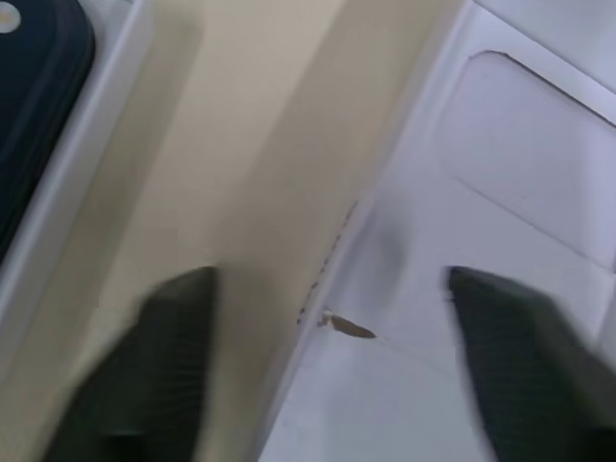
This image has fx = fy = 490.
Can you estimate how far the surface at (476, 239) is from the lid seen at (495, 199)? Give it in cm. 1.2
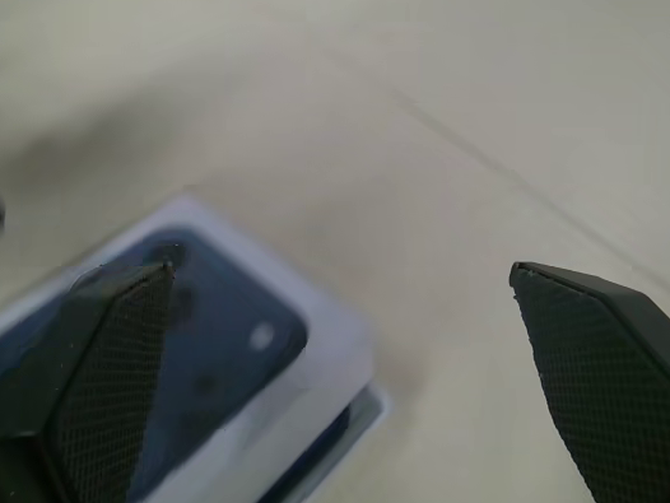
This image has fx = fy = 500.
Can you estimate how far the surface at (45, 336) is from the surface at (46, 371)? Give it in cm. 0.6
